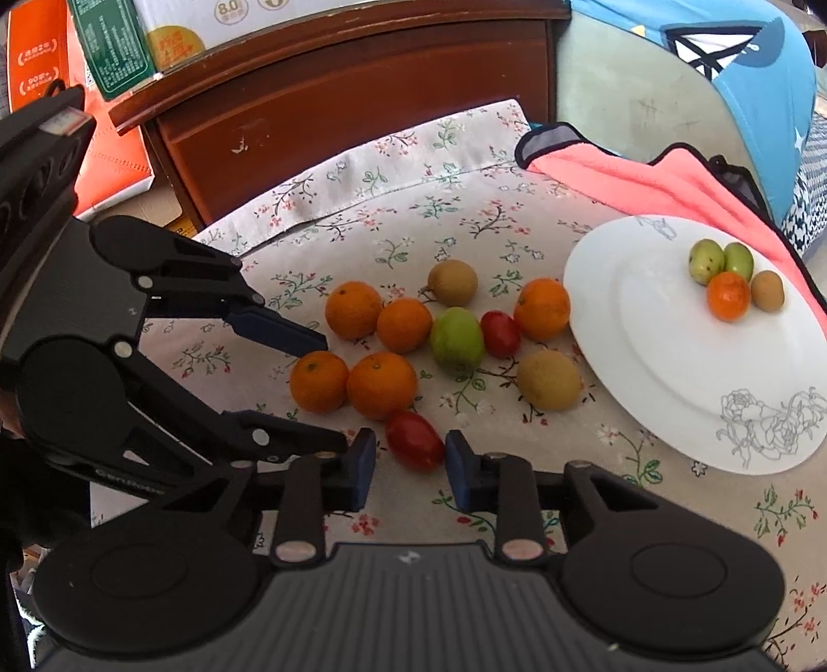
Q: How long is the red fruit, measured along its longest visible side? Report lengths in inches.
A: roughly 1.2 in
Q: What's the straight distance from the dark wooden cabinet located at (336,104) over to the red fruit located at (416,440)? Report lengths in inches.
A: roughly 12.2 in
Q: I'd like to know the width of the red fruit. Report lengths in inches.
A: roughly 0.8 in
Q: What distance is the red fruit from the camera at? Report lengths in inches.
A: roughly 6.2 in
Q: So how far away from us is the dark wooden cabinet in this picture? Report lengths in inches.
A: roughly 11.9 in
